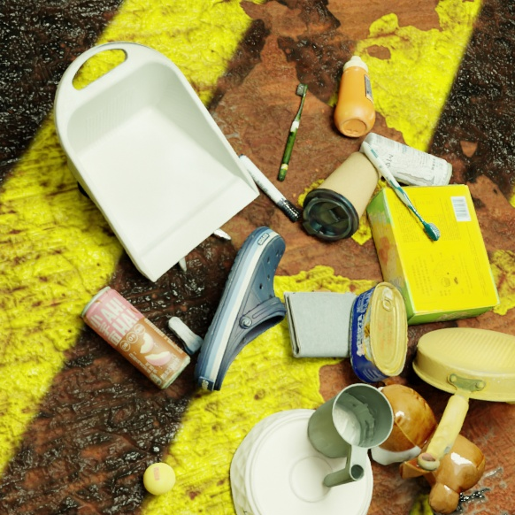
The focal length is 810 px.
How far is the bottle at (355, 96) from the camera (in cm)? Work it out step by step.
Edge pixels: (355, 55), (354, 137)
Actual size across the line of sight ≈ 13.5 cm
Size in pixels = sqrt((355 - 354)^2 + (137 - 55)^2) = 82 px
Depth = focal length * actual size / size in pixels = 810 * 13.5 / 82 = 133.4 cm
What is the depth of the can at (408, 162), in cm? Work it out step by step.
Edge pixels: (364, 142), (451, 176)
Actual size across the line of sight ≈ 15.1 cm
Size in pixels = sqrt((451 - 364)^2 + (176 - 142)^2) = 93 px
Depth = focal length * actual size / size in pixels = 810 * 15.1 / 93 = 131.5 cm
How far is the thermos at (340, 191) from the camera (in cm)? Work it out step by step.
Edge pixels: (308, 233), (377, 170)
Actual size across the line of sight ≈ 14.3 cm
Size in pixels = sqrt((377 - 308)^2 + (233 - 170)^2) = 93 px
Depth = focal length * actual size / size in pixels = 810 * 14.3 / 93 = 124.5 cm
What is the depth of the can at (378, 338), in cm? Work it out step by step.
Edge pixels: (379, 283), (379, 381)
Actual size across the line of sight ≈ 14.3 cm
Size in pixels = 381 - 283 = 98 px
Depth = focal length * actual size / size in pixels = 810 * 14.3 / 98 = 118.2 cm
